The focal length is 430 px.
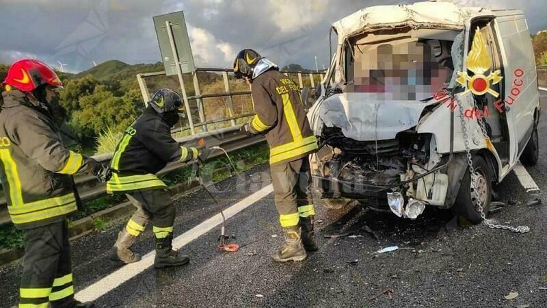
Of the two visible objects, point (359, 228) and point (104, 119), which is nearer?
point (359, 228)

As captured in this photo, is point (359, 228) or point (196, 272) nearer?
point (196, 272)

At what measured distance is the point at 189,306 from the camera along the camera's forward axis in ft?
9.44

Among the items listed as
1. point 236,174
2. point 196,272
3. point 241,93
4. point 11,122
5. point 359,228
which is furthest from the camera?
point 241,93

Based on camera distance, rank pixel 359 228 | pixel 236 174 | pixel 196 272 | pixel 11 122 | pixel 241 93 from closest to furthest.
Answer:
pixel 11 122, pixel 196 272, pixel 359 228, pixel 236 174, pixel 241 93

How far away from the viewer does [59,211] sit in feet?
9.42

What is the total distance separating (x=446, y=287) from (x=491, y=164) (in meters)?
1.81

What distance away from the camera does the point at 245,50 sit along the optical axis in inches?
143

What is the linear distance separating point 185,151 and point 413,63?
2.43m

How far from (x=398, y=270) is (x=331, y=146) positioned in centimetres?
158

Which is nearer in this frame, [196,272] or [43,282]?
[43,282]

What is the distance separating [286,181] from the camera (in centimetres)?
360

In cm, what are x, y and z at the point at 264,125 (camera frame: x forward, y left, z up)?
(351, 7, 23)

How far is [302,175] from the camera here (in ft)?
12.3

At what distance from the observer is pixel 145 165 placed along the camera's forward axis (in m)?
3.67

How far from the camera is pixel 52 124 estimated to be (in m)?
2.90

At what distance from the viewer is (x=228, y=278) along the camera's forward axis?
10.6 feet

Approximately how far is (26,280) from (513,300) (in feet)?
10.1

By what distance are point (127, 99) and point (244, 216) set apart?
11.9 feet

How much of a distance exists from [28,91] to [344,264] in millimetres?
2561

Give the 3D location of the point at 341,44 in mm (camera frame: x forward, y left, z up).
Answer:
(4957, -793, 1271)

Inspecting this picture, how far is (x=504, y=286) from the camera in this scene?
2.74 meters

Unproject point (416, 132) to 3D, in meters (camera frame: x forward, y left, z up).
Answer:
(3.57, -1.20, 0.18)
